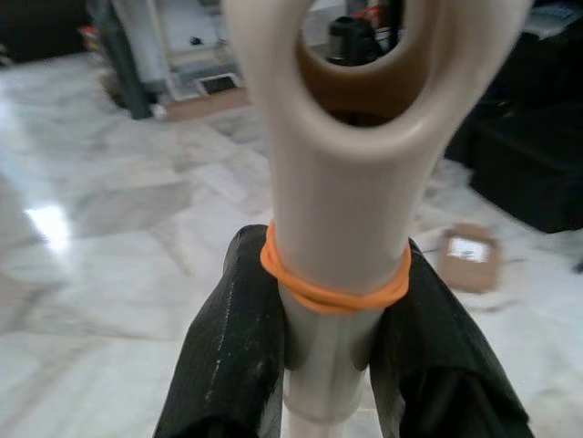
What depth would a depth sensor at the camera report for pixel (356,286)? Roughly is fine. Estimated at 6 cm.
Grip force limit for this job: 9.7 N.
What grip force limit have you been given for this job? 9.7 N
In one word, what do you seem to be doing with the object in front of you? Gripping
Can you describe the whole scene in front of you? A pale, pole-like object with a rounded opening near its top stands between two black gripper fingers, with an orange band wrapped around it. Behind it is a shiny, light marble-patterned floor with a small brown item lying on it. Dark objects and assorted clutter sit blurred in the background.
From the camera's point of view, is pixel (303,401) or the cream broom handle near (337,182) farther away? Pixel (303,401) is further away.
